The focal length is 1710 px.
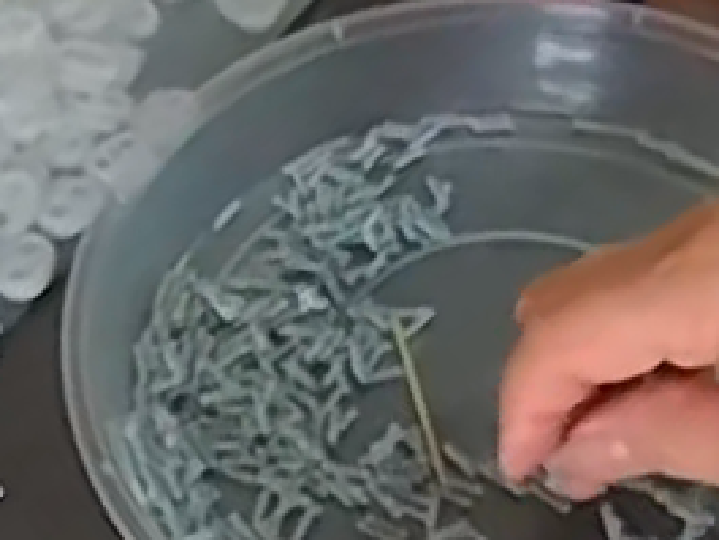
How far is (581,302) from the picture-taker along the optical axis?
14.66 inches

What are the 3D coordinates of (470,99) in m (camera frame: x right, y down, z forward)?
(0.034, -0.053, 0.528)

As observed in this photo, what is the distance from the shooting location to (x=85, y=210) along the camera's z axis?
19.75 inches

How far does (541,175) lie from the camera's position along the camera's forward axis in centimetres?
51.7

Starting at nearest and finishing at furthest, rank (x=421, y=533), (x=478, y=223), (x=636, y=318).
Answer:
(x=636, y=318), (x=421, y=533), (x=478, y=223)

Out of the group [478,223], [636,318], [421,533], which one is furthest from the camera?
[478,223]

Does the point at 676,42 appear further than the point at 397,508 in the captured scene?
Yes

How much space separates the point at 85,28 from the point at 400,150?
11.0 centimetres

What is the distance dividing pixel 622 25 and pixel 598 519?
0.515 ft

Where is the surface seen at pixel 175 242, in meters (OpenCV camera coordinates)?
(-0.053, -0.008, 0.488)

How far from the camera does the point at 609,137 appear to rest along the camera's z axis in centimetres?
52.5

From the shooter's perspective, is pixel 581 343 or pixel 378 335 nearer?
pixel 581 343

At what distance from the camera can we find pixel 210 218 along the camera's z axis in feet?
1.632

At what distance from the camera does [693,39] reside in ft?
1.664

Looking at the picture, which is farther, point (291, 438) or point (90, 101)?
point (90, 101)

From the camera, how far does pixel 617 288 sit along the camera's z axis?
1.205 ft

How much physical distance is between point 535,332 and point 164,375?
4.79 inches

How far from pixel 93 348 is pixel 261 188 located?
0.305 feet

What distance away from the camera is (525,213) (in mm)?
506

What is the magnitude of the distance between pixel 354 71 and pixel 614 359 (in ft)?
0.580

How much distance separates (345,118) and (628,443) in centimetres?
16.9

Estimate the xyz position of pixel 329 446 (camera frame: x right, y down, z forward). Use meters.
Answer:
(-0.008, 0.047, 0.451)

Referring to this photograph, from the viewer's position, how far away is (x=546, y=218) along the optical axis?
50.6 centimetres
